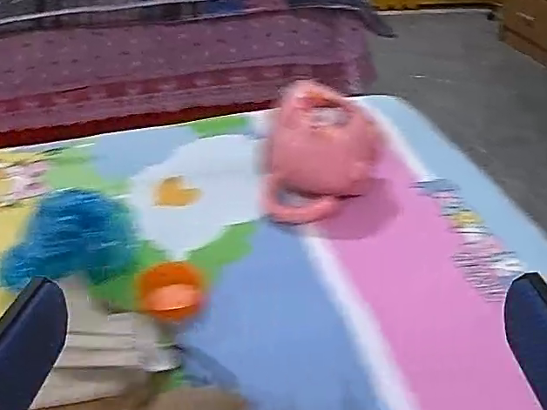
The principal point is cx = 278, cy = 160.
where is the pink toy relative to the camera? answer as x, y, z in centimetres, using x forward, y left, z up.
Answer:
36.5, -2.8, -0.5
